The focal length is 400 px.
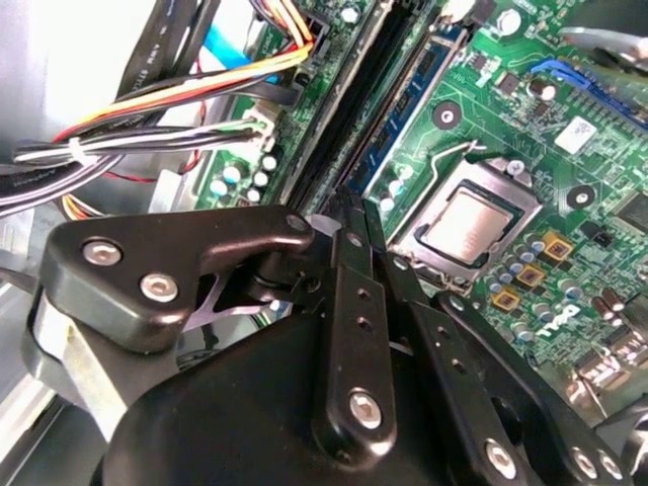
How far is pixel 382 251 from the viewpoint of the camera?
5.42 inches

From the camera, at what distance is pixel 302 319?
0.292 feet

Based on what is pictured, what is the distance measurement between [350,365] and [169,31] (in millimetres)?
98

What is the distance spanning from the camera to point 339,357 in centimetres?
7.3

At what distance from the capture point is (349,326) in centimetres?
8.3

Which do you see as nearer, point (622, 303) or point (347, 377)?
point (347, 377)

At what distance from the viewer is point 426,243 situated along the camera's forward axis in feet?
0.637

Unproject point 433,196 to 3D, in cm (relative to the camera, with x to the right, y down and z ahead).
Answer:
(5.0, -1.9, 18.2)

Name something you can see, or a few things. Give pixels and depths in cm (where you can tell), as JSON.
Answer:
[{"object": "blue-green ram stick", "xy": [405, 116], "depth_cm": 15.9}, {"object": "CPU socket", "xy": [472, 223], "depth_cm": 18.6}, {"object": "black slot rails", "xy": [339, 112]}, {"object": "green motherboard", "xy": [528, 132], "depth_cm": 16.7}]

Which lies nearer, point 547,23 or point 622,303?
point 547,23

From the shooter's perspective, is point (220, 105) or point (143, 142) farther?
point (220, 105)

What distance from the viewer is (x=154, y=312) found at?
69mm

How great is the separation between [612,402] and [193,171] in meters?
0.259

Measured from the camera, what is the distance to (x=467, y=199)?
0.180 meters

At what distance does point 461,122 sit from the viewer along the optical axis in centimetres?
16.7

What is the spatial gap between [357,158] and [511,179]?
0.068 m

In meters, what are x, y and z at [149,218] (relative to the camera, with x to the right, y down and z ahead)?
(-0.039, -0.005, 0.089)

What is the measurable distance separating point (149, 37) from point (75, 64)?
0.346 feet
